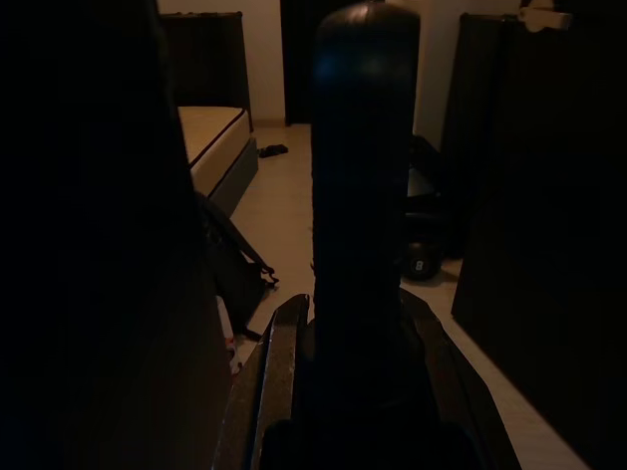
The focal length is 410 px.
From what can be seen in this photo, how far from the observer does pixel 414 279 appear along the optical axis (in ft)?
4.215

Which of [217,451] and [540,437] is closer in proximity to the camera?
[217,451]

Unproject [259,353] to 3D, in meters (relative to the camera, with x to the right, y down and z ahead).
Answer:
(-0.011, 0.024, 0.081)

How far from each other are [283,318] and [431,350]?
32mm

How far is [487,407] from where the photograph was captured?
7.0cm

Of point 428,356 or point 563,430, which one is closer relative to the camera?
point 428,356

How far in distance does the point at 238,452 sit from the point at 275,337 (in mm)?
25

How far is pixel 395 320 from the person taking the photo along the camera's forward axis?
0.234ft

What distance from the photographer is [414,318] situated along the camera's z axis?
87mm

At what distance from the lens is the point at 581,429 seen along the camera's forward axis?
2.572 feet

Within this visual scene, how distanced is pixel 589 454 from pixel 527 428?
0.113 m

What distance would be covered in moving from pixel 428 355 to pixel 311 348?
0.023 metres

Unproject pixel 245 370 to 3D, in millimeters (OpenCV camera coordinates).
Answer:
(-13, 26, 78)

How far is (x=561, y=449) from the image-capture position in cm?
83.9

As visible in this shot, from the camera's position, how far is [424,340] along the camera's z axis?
0.082 m

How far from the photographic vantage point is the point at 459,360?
0.079 meters

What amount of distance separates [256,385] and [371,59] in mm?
59

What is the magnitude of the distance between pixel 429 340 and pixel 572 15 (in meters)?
0.806

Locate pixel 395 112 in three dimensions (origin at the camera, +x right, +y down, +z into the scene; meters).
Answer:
(0.012, -0.019, 0.061)

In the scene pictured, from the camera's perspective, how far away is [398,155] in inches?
2.44
